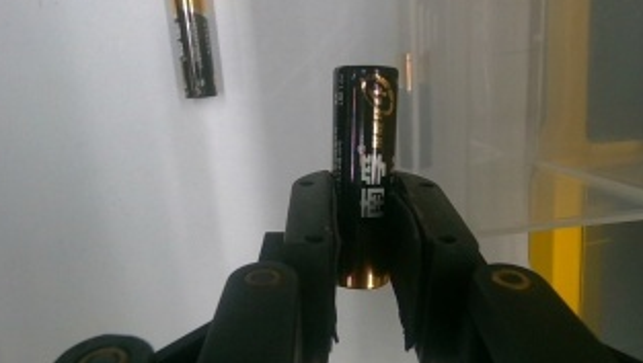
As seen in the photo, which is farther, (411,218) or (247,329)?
(411,218)

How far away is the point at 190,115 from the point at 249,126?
0.028 m

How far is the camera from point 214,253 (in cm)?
22.6

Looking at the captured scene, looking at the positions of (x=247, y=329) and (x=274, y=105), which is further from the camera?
(x=274, y=105)

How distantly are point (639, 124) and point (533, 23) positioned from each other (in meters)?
0.076

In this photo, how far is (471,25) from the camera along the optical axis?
219mm

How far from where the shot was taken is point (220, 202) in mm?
221

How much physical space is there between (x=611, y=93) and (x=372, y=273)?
15.7 cm

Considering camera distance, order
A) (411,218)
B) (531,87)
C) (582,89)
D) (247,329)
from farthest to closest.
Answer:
(531,87) > (582,89) > (411,218) > (247,329)

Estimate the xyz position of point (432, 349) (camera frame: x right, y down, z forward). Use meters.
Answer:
(0.020, 0.030, 0.079)

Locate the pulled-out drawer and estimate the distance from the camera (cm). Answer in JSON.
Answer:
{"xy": [551, 87], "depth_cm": 22.1}

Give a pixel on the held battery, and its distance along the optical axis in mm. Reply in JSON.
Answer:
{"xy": [364, 171], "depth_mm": 96}

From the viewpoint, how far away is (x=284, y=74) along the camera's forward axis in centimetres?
21.2

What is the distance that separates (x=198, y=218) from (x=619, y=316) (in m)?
0.204

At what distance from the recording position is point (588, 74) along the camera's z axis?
0.200 m

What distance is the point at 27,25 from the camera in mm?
194

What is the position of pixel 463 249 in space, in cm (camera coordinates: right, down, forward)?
(2.4, 1.2, 7.5)

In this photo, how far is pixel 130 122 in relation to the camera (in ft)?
0.680

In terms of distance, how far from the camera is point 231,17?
0.204m
